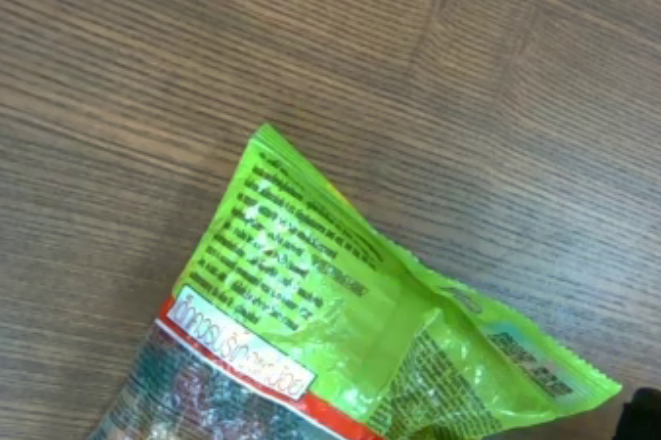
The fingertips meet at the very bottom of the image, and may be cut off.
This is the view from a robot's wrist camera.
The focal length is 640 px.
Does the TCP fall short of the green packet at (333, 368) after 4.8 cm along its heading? yes
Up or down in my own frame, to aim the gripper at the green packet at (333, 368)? down
